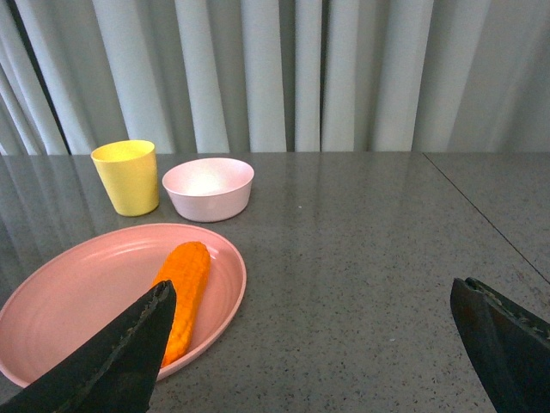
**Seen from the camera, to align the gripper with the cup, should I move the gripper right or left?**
left

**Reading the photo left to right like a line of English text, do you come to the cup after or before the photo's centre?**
before

